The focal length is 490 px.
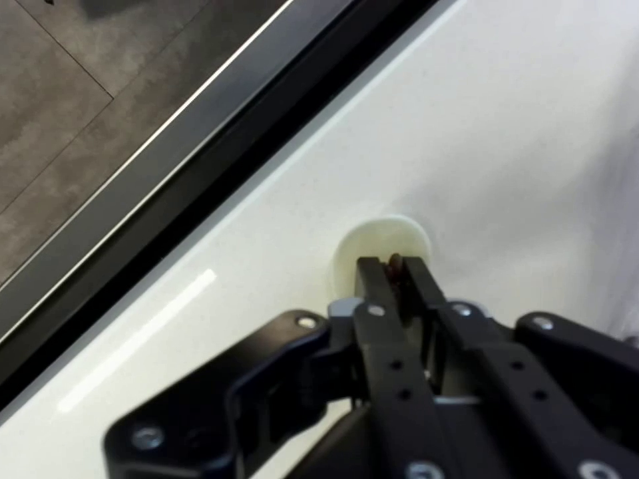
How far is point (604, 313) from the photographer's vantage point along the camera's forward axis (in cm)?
20.2

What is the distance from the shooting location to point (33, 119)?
38.33 inches

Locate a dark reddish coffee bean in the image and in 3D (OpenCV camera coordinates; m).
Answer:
(395, 262), at (0.026, 0.008, 0.170)

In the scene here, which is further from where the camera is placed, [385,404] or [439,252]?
[439,252]

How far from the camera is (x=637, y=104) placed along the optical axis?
0.584ft

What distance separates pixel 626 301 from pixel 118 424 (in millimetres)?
197

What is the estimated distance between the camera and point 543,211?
7.30 inches

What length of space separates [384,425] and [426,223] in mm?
112

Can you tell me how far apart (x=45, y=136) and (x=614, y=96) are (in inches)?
41.80

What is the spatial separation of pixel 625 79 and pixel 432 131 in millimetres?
70

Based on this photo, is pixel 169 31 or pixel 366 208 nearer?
pixel 366 208

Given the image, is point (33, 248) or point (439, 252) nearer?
point (439, 252)

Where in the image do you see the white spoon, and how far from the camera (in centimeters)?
(382, 234), 17.0 centimeters

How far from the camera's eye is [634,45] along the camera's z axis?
17.2 centimetres

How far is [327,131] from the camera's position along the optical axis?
167 millimetres

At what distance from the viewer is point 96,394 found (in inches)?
7.33

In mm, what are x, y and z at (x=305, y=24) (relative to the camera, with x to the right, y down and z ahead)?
(-6, -90, 204)

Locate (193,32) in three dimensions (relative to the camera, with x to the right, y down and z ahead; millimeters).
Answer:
(-253, -415, 969)

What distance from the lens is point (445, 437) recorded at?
0.08 meters
